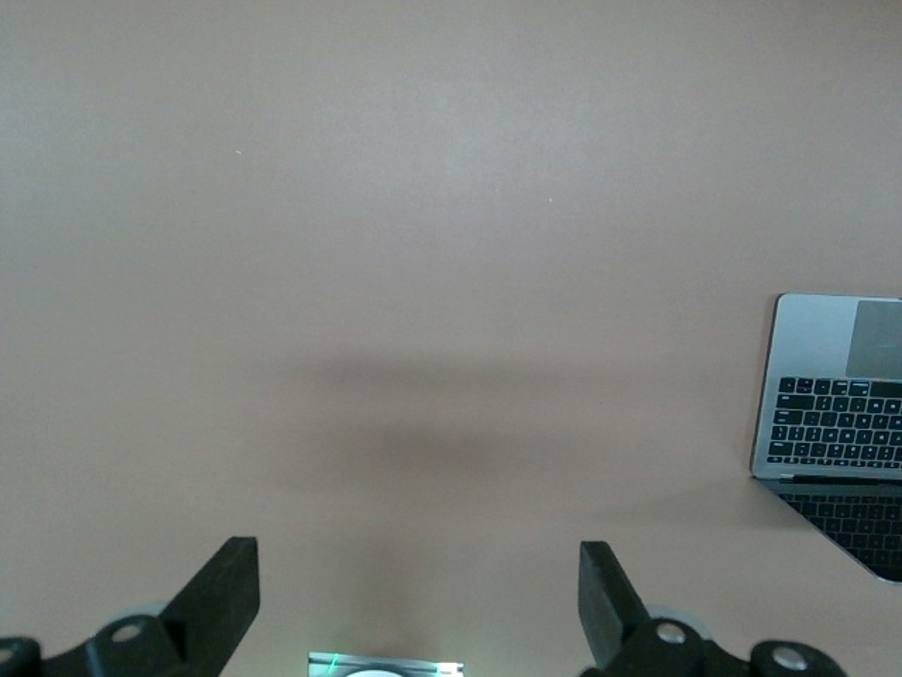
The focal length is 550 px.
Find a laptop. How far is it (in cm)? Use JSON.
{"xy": [828, 436], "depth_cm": 60.7}
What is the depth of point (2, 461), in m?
0.643
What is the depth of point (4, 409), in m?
0.630
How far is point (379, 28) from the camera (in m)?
0.542
